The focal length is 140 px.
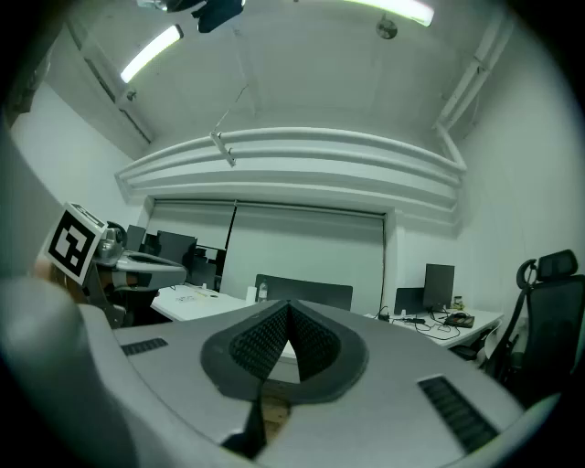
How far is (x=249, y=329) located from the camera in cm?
6.5

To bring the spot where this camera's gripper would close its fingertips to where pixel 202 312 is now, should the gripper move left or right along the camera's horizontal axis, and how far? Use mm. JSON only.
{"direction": "left", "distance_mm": 527}

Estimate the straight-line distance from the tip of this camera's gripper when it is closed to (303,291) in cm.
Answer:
105.2

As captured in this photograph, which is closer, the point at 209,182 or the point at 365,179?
the point at 365,179

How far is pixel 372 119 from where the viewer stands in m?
1.412

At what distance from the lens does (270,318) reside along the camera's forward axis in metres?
0.085

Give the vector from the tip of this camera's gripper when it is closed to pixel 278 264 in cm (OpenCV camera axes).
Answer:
(-14.0, 26.8, 129.1)

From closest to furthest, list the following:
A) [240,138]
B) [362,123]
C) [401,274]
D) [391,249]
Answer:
[240,138], [401,274], [391,249], [362,123]

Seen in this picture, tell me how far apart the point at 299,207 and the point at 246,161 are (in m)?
0.781

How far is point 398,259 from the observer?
1108 mm

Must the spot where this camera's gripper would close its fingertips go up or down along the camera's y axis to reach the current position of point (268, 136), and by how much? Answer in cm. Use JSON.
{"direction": "up", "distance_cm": 80.0}

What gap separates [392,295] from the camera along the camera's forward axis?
1067 mm

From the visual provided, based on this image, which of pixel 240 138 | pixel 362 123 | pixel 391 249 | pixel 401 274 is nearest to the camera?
pixel 240 138

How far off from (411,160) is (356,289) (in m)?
1.620

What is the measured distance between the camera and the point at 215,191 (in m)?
1.463

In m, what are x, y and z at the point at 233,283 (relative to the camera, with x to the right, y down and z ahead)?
(-0.641, 0.547, 1.388)

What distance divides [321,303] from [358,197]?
1043 mm

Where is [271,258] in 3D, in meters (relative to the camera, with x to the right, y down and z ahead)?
(-0.226, 0.259, 1.420)

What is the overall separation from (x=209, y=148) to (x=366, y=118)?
2.049m

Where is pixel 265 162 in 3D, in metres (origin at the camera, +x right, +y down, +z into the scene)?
(-0.287, -0.754, 1.359)

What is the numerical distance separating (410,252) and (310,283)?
3.470ft

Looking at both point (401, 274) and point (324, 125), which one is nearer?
point (401, 274)

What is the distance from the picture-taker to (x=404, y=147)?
2.535 ft

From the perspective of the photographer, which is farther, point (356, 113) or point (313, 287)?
point (356, 113)

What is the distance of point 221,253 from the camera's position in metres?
1.497

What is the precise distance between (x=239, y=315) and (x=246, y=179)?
63.84 inches

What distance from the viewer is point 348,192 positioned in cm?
130.6
